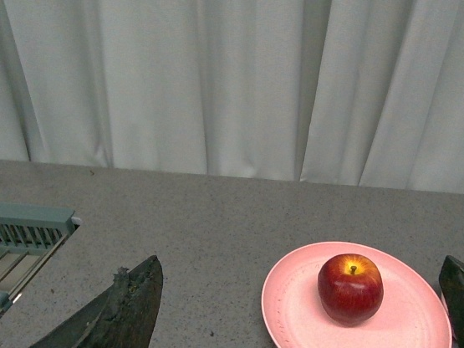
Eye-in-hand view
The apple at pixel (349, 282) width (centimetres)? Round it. 7
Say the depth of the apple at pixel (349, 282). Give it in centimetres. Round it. 38
